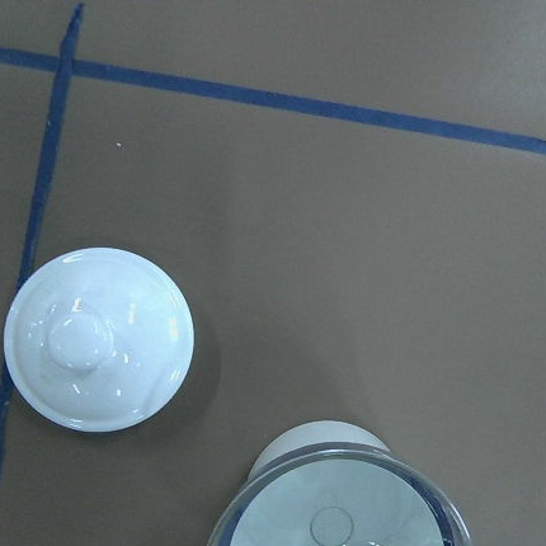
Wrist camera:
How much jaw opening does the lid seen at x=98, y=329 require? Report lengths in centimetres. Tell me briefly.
roughly 10.5 centimeters
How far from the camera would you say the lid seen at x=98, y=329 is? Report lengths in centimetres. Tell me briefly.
33.4 centimeters, roughly.
